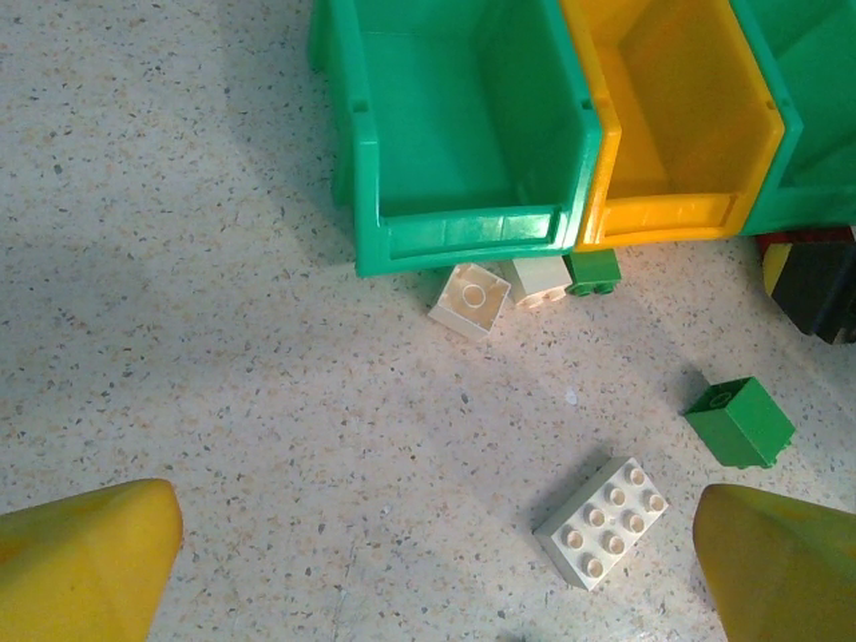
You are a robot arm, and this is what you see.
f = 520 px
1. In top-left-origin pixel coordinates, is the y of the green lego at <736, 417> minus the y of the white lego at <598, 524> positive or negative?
negative
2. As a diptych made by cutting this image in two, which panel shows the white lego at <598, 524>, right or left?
right
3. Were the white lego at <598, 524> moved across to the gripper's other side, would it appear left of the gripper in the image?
yes
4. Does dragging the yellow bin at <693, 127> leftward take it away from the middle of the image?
no
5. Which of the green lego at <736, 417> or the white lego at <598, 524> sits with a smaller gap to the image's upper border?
the green lego
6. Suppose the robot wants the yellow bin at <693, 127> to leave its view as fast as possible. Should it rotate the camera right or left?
left
